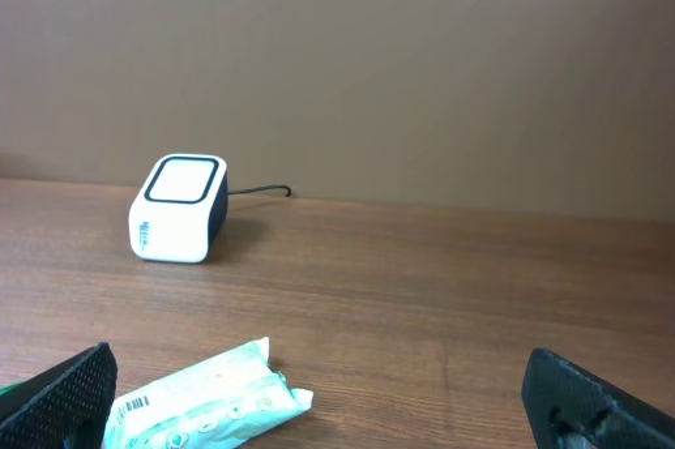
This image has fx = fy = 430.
Input: If you cut the picture in two and binned the half without the wipes packet at x=226, y=398, which half, right or left, did you bin?
(A) right (B) left
Output: A
Input: Suppose I mirror this picture across its horizontal axis. Would the white barcode scanner then appear on the right or left?
(A) right (B) left
Output: B
Input: If the centre marker had to be moved to sit on the white barcode scanner, should the marker go right or left?
(A) left (B) right
Output: A
Input: A gripper starting at the camera moves straight at a fixed speed. Which of the wipes packet at x=226, y=398 or the white barcode scanner takes more time to reach?
(A) the wipes packet (B) the white barcode scanner
Output: B
